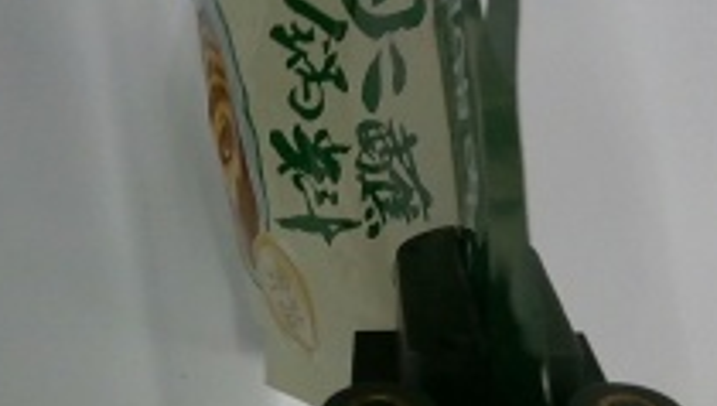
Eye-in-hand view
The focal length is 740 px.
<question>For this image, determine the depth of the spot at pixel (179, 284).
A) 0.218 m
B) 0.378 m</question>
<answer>A</answer>
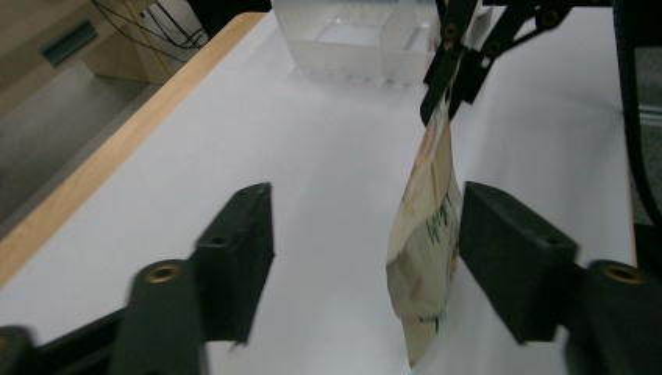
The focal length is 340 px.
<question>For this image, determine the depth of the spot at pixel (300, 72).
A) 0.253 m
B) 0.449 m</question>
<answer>B</answer>
